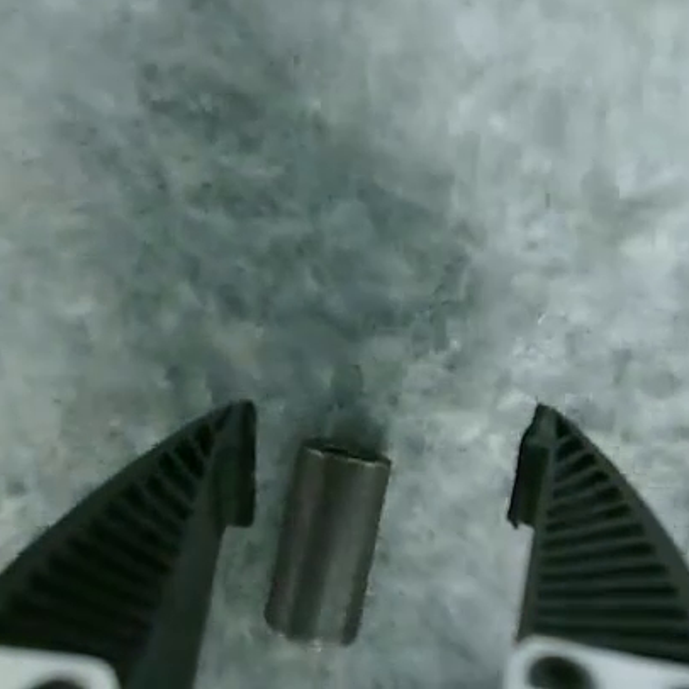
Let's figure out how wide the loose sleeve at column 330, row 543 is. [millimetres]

18

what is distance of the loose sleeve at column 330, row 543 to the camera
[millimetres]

139

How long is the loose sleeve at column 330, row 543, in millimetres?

35

